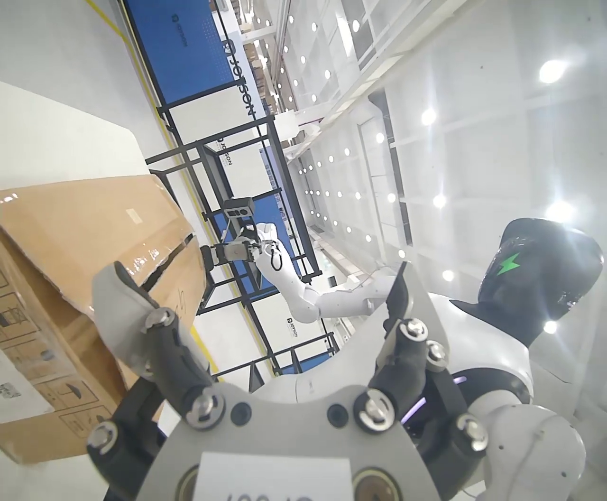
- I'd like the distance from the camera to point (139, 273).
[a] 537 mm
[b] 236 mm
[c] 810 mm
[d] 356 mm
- [b] 236 mm
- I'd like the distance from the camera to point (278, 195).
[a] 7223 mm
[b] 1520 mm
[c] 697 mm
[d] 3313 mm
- [d] 3313 mm
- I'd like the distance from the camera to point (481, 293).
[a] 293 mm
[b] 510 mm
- [b] 510 mm
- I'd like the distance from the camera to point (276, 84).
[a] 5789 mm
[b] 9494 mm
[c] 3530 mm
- [a] 5789 mm
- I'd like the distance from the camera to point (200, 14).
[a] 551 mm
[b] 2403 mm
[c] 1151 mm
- [b] 2403 mm
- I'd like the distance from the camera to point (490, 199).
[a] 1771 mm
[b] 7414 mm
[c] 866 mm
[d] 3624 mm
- [d] 3624 mm
